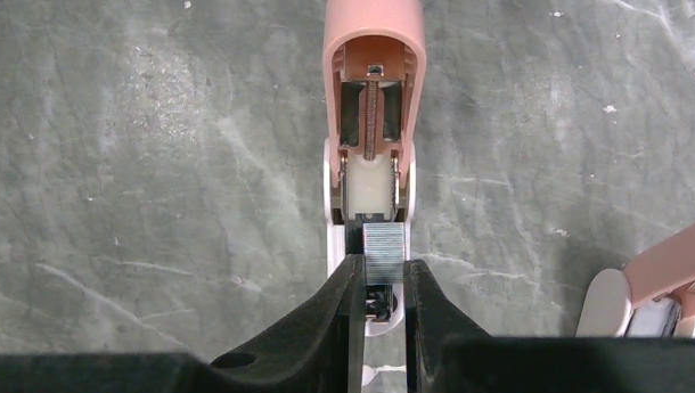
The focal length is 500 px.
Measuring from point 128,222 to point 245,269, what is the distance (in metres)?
0.041

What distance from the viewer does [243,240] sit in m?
0.173

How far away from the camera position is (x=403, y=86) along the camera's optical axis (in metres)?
0.122

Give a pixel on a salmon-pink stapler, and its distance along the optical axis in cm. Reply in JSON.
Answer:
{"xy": [374, 39], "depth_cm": 10.9}

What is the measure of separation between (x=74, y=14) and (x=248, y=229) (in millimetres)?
87

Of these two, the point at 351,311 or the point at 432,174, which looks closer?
the point at 351,311

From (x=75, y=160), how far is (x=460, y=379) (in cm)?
17.1

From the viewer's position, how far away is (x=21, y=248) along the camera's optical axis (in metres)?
0.175

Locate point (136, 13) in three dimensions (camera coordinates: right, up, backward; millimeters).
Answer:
(-67, 59, -168)

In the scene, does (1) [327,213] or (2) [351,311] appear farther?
(1) [327,213]

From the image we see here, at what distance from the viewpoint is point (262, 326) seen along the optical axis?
0.574ft

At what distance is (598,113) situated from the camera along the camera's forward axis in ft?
0.545

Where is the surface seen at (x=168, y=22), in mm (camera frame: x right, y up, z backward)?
(-57, 56, -168)

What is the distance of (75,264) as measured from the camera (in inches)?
6.88

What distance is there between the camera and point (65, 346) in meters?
0.177

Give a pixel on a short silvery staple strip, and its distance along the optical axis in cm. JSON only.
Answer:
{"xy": [382, 252], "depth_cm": 14.8}

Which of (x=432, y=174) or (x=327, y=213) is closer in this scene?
(x=327, y=213)

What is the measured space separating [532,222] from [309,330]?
0.110 metres

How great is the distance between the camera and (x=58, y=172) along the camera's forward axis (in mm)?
173
